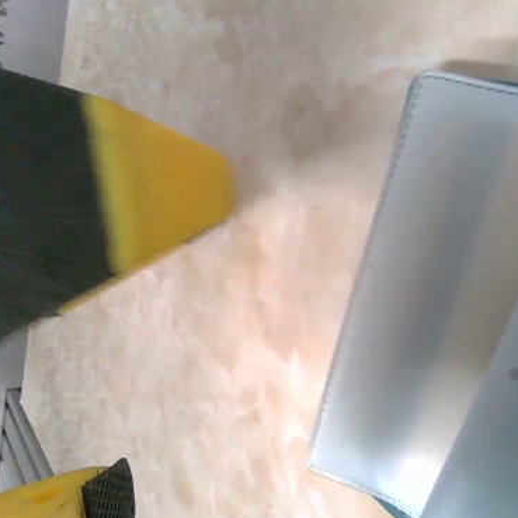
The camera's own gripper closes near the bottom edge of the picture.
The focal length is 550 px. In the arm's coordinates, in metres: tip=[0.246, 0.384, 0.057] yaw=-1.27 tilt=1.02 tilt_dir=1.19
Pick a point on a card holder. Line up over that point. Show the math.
Card holder: pixel (445, 294)
Where the gripper would land: (440, 472)
Offset right in the picture ≈ -0.005 m
Offset up in the picture ≈ 0.037 m
Picture right, in the arm's axes = (cos(yaw), sin(yaw)) = (cos(-1.27), sin(-1.27)) = (0.296, -0.955)
Picture up, in the arm's axes = (-sin(yaw), cos(yaw)) = (0.955, 0.296)
Move = offset right × picture right + offset up × picture up = -0.005 × (0.296, -0.955) + 0.037 × (0.955, 0.296) = (0.034, 0.016) m
Goal = tip + move = (0.246, 0.384) + (0.034, 0.016) = (0.280, 0.400) m
Distance to move = √(0.034² + 0.016²) = 0.038 m
Lined up to begin with (within 0.02 m)? 0.038 ≥ 0.02, so no
